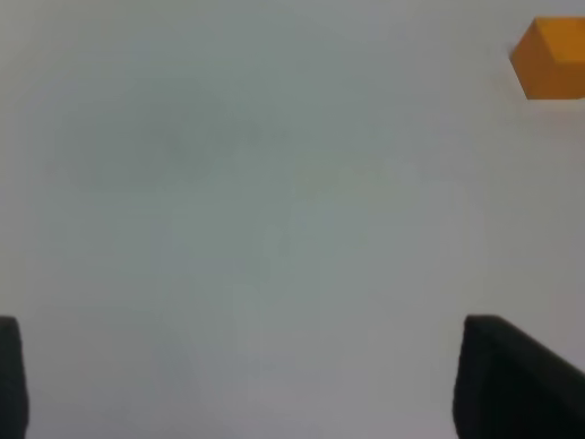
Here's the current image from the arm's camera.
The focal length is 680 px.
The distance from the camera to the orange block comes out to 438 millimeters.
